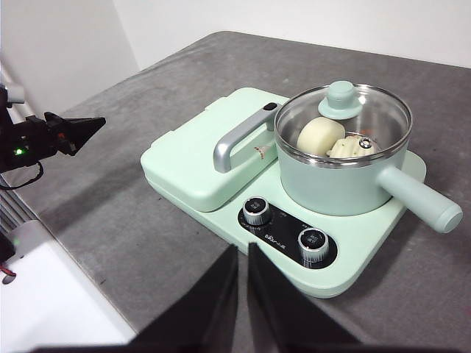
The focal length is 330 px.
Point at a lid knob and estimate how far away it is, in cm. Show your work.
Pixel: (341, 104)
Edge pixels: (332, 83), (343, 118)
Apparent size = √((343 - 332)² + (118 - 83)²) = 37 px
Actual size ≈ 4.1 cm
Depth = focal length · actual size / apparent size = 330 · 4.1 / 37 = 36.6 cm
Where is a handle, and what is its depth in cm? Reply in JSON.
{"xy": [266, 115], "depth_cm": 46.4}
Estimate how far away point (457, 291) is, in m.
0.371
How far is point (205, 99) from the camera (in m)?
0.793
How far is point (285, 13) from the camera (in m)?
0.934
